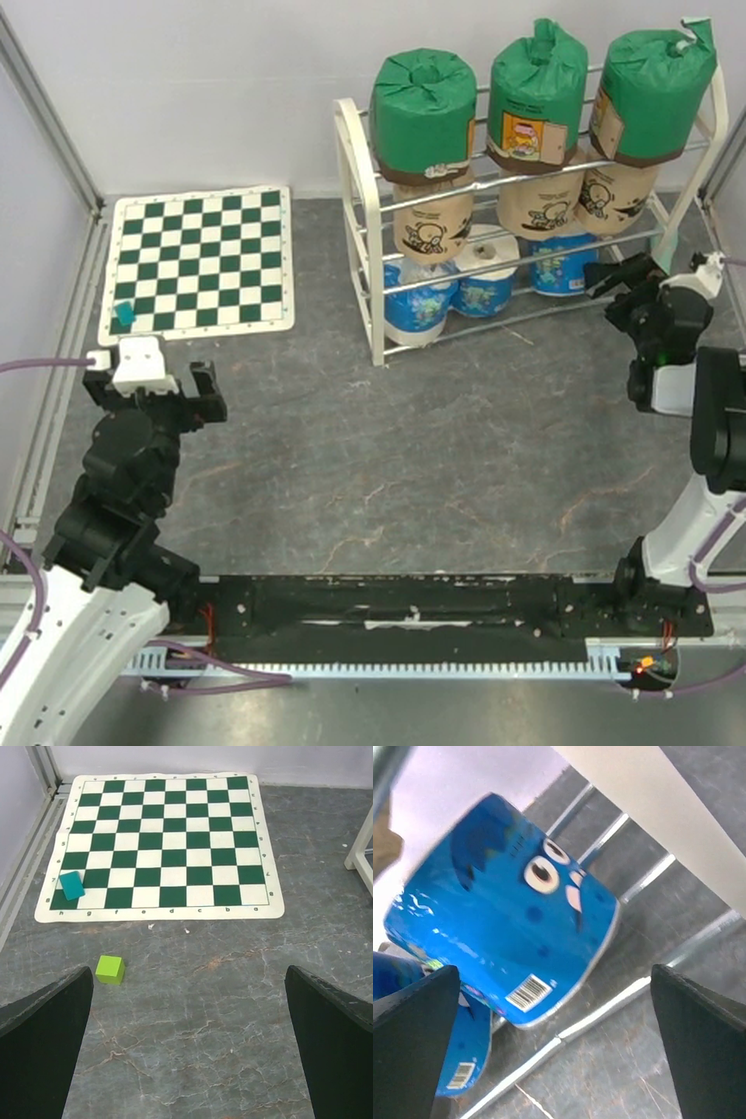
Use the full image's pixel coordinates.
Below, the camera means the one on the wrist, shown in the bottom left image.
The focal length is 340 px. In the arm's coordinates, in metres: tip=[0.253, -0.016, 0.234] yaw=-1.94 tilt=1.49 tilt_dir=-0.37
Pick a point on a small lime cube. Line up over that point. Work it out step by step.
Small lime cube: at (110, 968)
Spot straight below the gripper: (195, 1081)
Gap right in the image ≈ -0.094 m
Gap up in the image ≈ 0.115 m
Image right, in the arm's axes = (cos(yaw), sin(yaw)) = (cos(-1.94), sin(-1.94)) = (-0.361, -0.933)
Image up, in the arm's axes = (-sin(yaw), cos(yaw)) = (0.933, -0.361)
Move = gap right × image right + gap up × image up = -0.094 × (-0.361, -0.933) + 0.115 × (0.933, -0.361) = (0.141, 0.046) m
Target = tip + move = (0.253, -0.016) + (0.141, 0.046) = (0.394, 0.030) m
Distance to move = √(0.141² + 0.046²) = 0.148 m
Lined up before moving (within 0.02 m)? 0.148 ≥ 0.02, so no
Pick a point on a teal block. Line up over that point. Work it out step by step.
Teal block: at (71, 885)
Spot straight below the gripper: (195, 1081)
Gap right in the image ≈ -0.165 m
Gap up in the image ≈ 0.245 m
Image right, in the arm's axes = (cos(yaw), sin(yaw)) = (cos(-1.94), sin(-1.94)) = (-0.361, -0.933)
Image up, in the arm's axes = (-sin(yaw), cos(yaw)) = (0.933, -0.361)
Move = gap right × image right + gap up × image up = -0.165 × (-0.361, -0.933) + 0.245 × (0.933, -0.361) = (0.288, 0.066) m
Target = tip + move = (0.253, -0.016) + (0.288, 0.066) = (0.541, 0.050) m
Distance to move = √(0.288² + 0.066²) = 0.295 m
Lined up before moving (within 0.02 m)? 0.295 ≥ 0.02, so no
